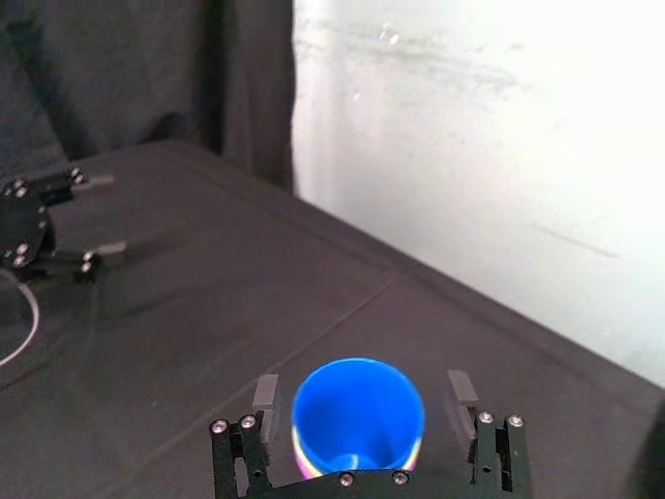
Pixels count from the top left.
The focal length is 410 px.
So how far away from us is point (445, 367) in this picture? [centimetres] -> Somewhere near 35.0 centimetres.
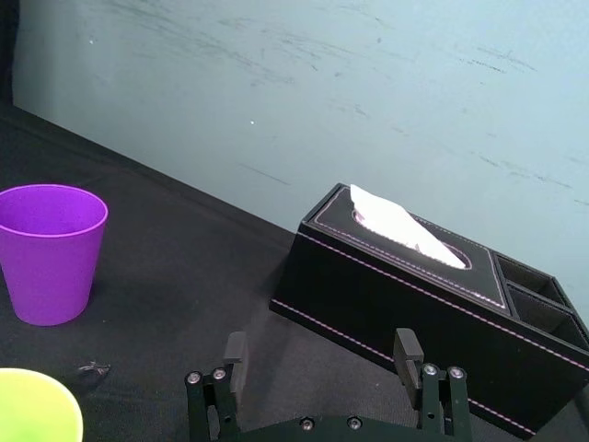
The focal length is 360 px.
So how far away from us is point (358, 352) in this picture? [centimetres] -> Somewhere near 31.3 centimetres.
